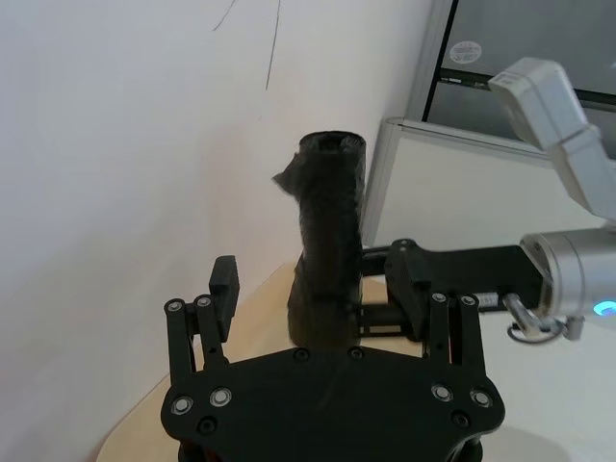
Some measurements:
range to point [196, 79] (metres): 0.25
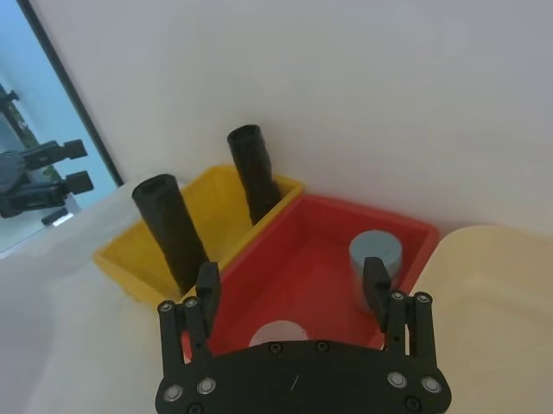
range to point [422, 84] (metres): 0.30
